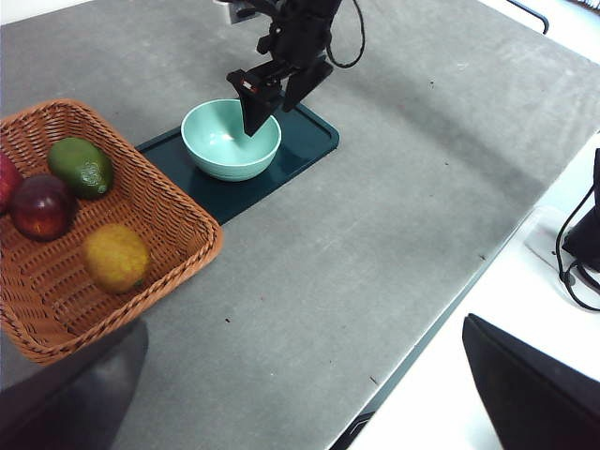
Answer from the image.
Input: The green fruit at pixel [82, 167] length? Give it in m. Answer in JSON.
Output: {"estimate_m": 0.075}
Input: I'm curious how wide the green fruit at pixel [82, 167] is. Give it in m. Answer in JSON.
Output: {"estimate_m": 0.050}
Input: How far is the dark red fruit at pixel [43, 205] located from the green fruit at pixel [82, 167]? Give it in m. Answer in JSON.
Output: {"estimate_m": 0.059}
